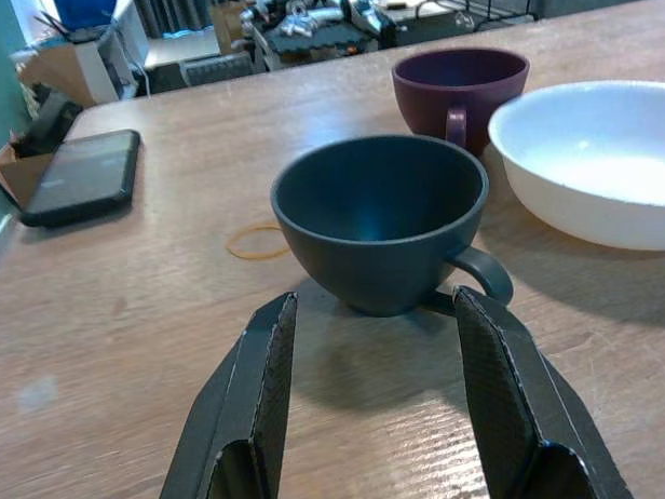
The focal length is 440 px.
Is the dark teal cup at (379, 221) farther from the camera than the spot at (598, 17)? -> no
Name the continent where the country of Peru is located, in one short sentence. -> Peru is located in South America.
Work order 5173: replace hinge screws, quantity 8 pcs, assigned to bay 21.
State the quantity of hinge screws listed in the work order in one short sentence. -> The work order lists 8 pcs of hinge screws.
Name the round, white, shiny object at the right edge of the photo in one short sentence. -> It is a bowl.
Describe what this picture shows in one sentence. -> A pair of black gripper fingers points toward a dark teal cup on a wooden table, with a purple cup, a white bowl, a yellowish rubber band and a dark rectangular device also on the table.
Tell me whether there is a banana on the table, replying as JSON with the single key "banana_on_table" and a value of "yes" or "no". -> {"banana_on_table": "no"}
